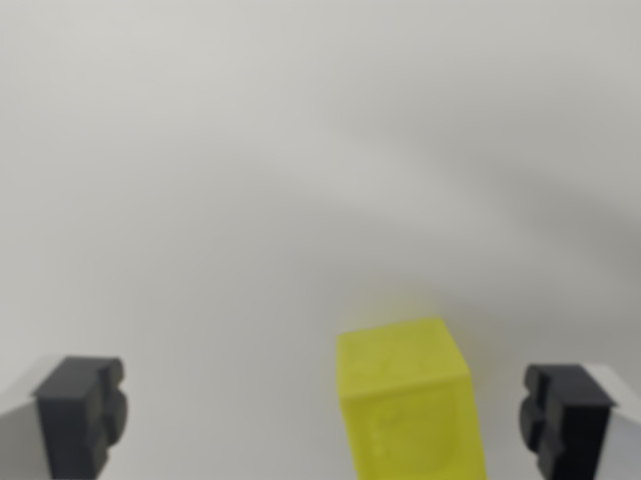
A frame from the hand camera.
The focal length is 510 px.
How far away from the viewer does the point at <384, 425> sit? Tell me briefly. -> The depth at the point at <384, 425> is 20.6 cm.
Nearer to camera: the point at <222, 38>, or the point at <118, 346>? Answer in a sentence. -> Looking at the point at <222, 38> and the point at <118, 346>, the camera sits closer to the point at <222, 38>.
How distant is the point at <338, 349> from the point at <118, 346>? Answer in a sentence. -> The distance separating the point at <118, 346> and the point at <338, 349> is roughly 11.0 cm.
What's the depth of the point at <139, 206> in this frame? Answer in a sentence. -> From the look of it, the point at <139, 206> is 23.5 cm from the camera.
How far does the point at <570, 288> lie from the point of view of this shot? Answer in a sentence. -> The distance between the lens and the point at <570, 288> is 24.2 cm.
